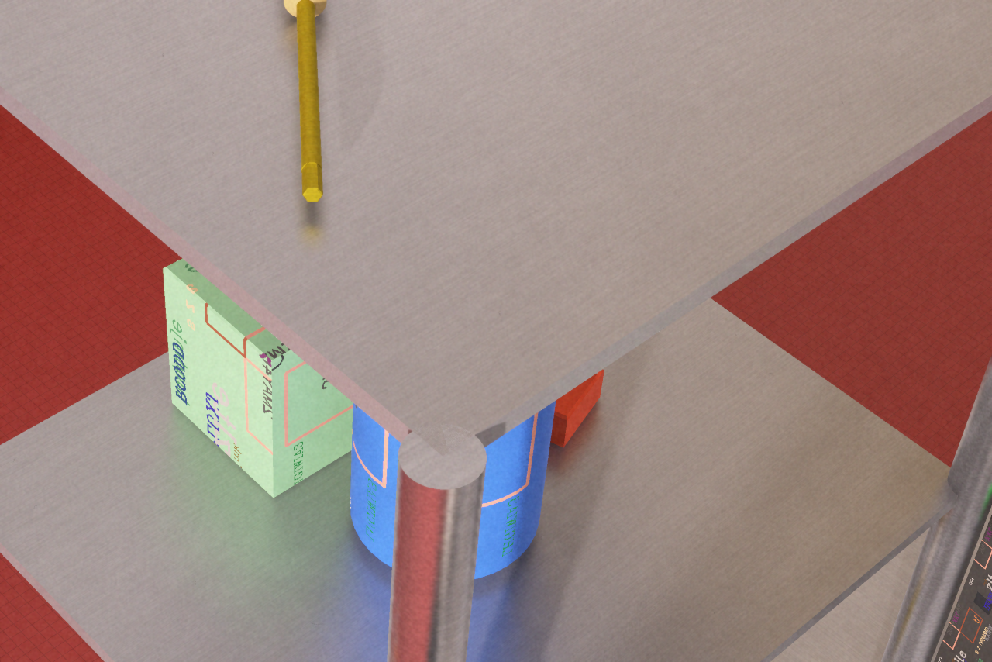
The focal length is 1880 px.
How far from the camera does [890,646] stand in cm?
81.4

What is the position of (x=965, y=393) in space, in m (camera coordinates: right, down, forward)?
(0.595, 0.079, 2.391)

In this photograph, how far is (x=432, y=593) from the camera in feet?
1.437

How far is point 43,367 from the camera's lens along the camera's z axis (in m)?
2.307

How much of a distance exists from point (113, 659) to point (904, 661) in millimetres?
347

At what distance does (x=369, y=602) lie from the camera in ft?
2.228

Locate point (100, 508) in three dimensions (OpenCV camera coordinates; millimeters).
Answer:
(-147, 66, 701)

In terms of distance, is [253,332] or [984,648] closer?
[253,332]

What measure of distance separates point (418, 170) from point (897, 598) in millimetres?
595

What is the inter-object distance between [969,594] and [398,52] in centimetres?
45.7

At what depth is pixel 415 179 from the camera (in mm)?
488

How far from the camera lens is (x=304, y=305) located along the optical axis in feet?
1.480

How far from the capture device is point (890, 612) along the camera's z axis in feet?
3.276

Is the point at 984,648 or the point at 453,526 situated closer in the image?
the point at 453,526

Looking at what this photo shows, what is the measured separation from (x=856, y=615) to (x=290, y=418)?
42.3 centimetres

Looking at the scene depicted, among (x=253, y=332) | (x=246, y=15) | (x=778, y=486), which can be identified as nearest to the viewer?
(x=246, y=15)

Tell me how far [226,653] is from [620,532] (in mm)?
155

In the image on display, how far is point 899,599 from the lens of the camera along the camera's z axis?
39.56 inches

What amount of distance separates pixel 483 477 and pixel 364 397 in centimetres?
3.5

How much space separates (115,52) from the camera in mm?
518

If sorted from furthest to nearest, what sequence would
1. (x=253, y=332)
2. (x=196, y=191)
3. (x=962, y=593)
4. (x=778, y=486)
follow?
(x=962, y=593)
(x=778, y=486)
(x=253, y=332)
(x=196, y=191)

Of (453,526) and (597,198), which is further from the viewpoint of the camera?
(597,198)

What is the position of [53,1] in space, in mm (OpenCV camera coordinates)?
(-125, -93, 532)
